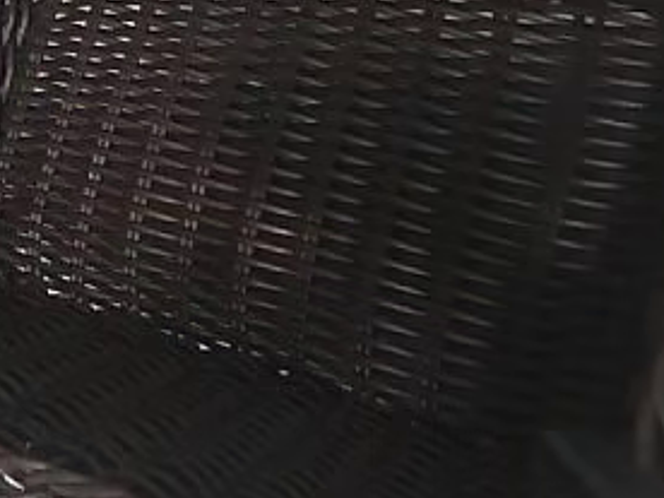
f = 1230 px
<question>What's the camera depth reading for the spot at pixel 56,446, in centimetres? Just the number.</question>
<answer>28.4</answer>
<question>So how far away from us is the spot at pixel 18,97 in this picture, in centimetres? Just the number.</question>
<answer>41.9</answer>
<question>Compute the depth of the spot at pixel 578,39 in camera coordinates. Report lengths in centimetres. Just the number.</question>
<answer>34.3</answer>
